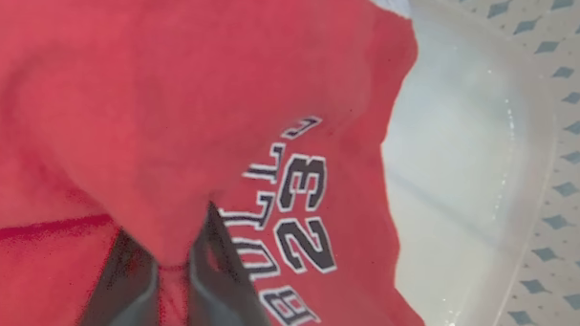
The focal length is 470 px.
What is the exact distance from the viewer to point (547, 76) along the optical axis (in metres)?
0.175

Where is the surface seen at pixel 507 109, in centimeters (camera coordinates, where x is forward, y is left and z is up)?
(18.8, -7.6, 1.9)

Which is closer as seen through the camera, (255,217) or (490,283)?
(255,217)

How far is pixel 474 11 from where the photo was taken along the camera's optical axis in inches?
6.89

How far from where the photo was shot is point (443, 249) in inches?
7.45

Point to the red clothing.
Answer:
(166, 73)

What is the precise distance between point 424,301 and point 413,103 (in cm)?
7.4

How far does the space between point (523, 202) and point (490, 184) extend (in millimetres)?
12

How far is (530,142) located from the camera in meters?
0.186

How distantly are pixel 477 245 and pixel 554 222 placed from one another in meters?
0.026

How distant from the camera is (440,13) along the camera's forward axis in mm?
180

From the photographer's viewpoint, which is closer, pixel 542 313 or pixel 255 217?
pixel 255 217

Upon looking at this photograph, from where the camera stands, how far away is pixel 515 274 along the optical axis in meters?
0.181

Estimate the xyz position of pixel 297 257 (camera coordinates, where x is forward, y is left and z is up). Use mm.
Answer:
(118, -2, -23)

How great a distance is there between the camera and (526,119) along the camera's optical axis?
0.609 feet

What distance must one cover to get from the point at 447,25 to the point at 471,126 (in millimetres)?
38

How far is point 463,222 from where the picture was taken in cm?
19.1
